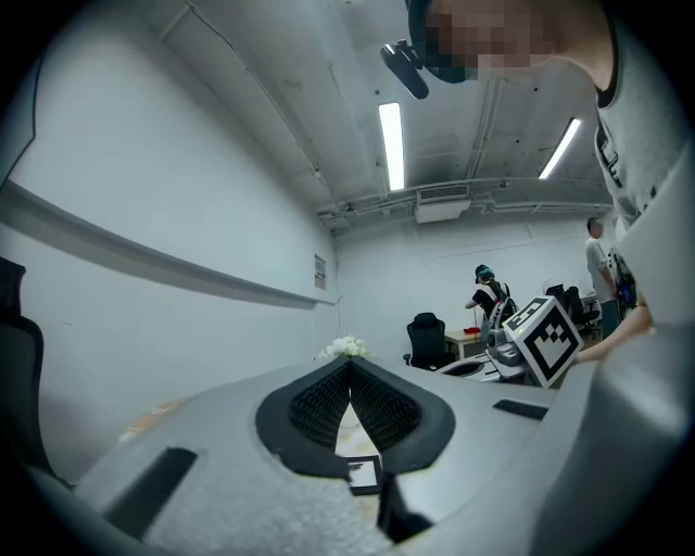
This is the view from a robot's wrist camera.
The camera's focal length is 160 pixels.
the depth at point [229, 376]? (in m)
1.062 m
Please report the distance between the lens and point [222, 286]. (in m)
1.180 m
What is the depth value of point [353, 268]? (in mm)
3289 mm
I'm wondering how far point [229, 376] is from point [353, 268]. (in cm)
266.7 cm
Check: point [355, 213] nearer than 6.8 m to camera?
Yes
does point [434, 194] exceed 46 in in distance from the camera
Yes
